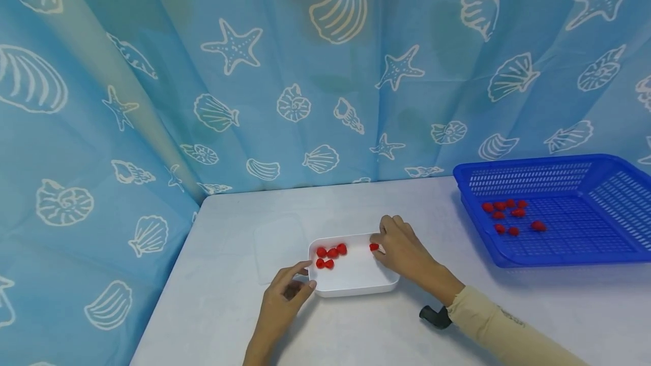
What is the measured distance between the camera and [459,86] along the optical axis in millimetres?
504

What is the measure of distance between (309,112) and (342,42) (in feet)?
0.546

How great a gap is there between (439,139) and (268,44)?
42.9cm

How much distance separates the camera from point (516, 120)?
57.5 cm

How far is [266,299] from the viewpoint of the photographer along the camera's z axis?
440 millimetres

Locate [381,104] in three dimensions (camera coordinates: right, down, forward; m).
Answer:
(0.134, -0.189, 0.543)

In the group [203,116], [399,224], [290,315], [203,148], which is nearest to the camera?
[290,315]

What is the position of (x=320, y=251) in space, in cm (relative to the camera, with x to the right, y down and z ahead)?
(0.1, 16.4, 55.0)

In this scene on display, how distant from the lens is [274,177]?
68.9 centimetres

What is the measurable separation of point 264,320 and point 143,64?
55.1 cm

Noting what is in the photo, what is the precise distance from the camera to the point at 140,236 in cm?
52.6

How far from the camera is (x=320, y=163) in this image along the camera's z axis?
2.184ft

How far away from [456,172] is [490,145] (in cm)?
15.5

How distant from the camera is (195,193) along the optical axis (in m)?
0.737

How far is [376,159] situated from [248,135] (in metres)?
0.326

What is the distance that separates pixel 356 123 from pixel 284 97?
6.59 inches

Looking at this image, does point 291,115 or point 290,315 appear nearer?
point 290,315

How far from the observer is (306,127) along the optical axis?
22.69 inches

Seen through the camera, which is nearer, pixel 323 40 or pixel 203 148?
pixel 323 40

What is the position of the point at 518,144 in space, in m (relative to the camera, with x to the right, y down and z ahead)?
(0.492, -0.107, 0.624)

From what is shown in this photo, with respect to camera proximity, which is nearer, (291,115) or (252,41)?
(252,41)

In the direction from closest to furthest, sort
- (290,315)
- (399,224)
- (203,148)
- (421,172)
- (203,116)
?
(290,315), (399,224), (203,116), (203,148), (421,172)

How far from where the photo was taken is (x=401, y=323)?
0.442m
